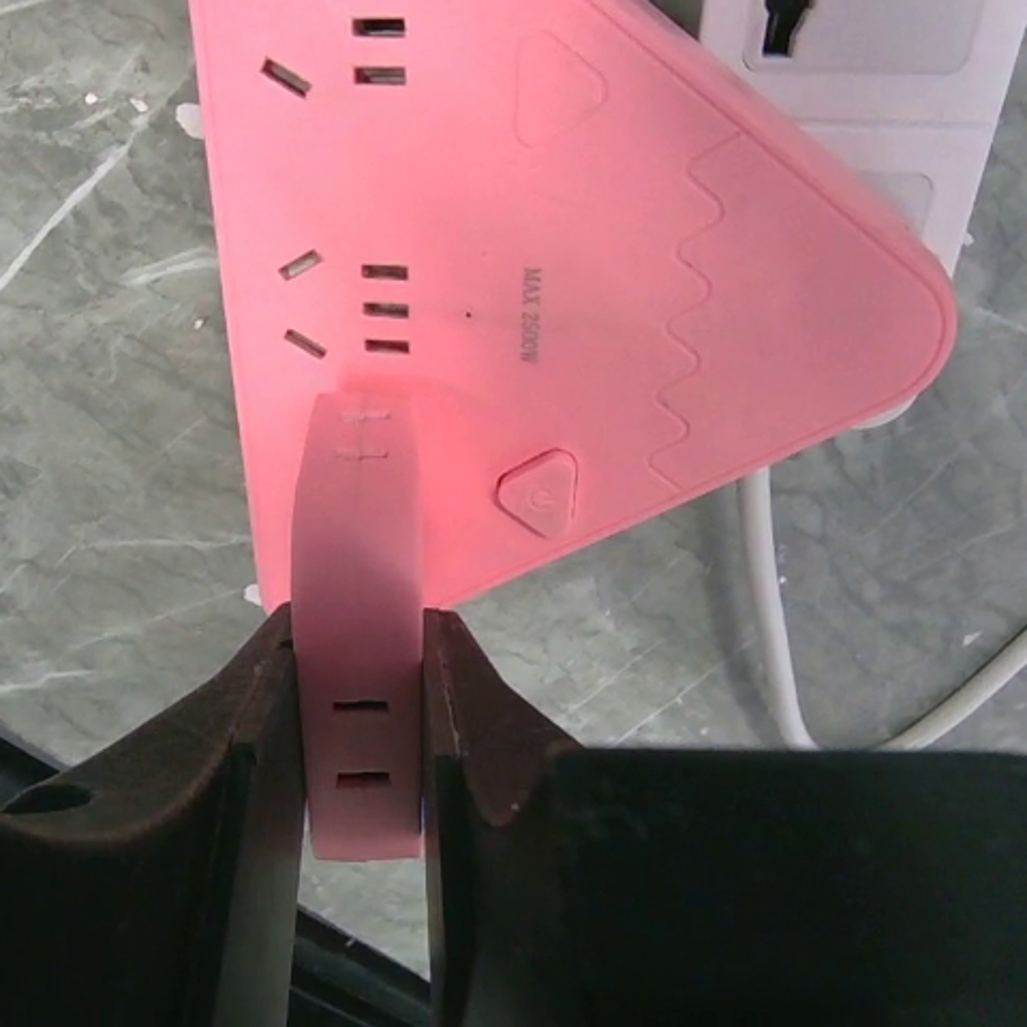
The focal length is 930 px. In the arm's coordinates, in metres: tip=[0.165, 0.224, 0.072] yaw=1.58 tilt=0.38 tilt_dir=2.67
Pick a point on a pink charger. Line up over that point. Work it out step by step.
Pink charger: pixel (576, 294)
Spot straight below the gripper: (372, 625)
Gap right in the image ≈ 0.035 m
Gap up in the image ≈ 0.048 m
Image right, in the arm's axes = (cos(yaw), sin(yaw)) = (cos(1.58), sin(1.58)) = (-0.009, 1.000)
Image up, in the arm's axes = (-sin(yaw), cos(yaw)) = (-1.000, -0.009)
Move = gap right * image right + gap up * image up = 0.035 * (-0.009, 1.000) + 0.048 * (-1.000, -0.009) = (-0.048, 0.035) m
New position = tip + move = (0.165, 0.224) + (-0.048, 0.035) = (0.117, 0.259) m
Length of the move = sqrt((-0.048)^2 + 0.035^2) = 0.059 m
Lined up already (within 0.02 m)? 0.059 >= 0.02, so no
